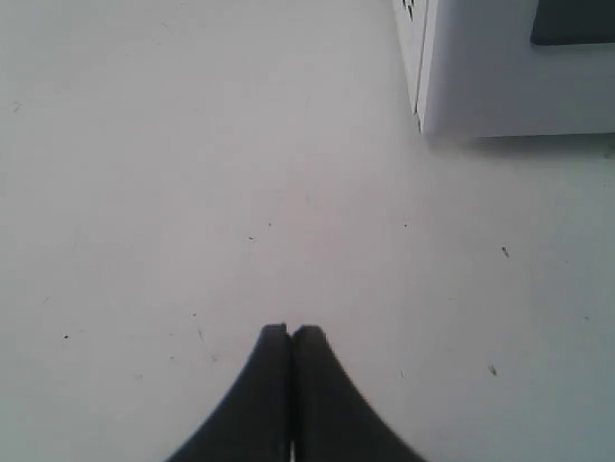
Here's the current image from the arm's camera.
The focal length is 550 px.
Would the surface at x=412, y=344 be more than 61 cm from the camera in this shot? no
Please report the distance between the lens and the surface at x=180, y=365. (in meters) The camera is 0.264 m from the surface at x=180, y=365.
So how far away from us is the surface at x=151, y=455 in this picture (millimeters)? 233 mm or so.
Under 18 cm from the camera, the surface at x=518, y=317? no
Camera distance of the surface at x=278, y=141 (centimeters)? 39.4 cm or so.
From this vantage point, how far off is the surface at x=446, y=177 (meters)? Its depth is about 0.357 m.
